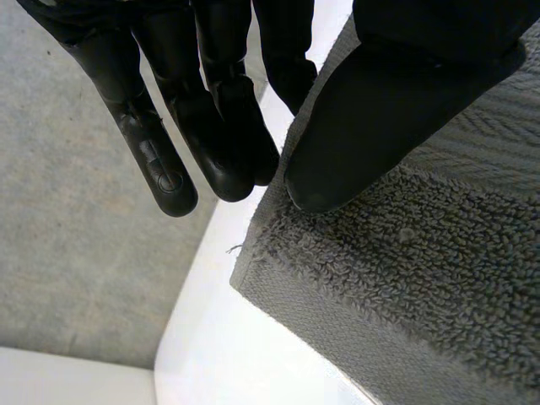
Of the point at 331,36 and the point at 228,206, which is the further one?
the point at 228,206

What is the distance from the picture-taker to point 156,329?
58.8 centimetres

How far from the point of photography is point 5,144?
467 mm

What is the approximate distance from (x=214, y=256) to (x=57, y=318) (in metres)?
0.278

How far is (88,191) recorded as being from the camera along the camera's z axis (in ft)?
1.695

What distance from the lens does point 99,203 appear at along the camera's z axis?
0.525 metres

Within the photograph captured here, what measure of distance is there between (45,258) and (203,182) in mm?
271

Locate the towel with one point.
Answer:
(422, 279)

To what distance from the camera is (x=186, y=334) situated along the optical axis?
482mm

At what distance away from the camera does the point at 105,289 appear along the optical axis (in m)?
0.547

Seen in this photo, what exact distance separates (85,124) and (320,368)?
482mm

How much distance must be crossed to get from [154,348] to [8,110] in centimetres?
44.2

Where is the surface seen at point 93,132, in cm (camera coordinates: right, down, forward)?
(-27.4, -11.3, 50.8)

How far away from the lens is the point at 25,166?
480 mm

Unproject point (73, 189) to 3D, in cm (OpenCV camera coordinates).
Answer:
(-30.5, -2.5, 50.9)

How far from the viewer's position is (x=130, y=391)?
0.501 metres

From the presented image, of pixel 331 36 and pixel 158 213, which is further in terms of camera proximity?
pixel 158 213
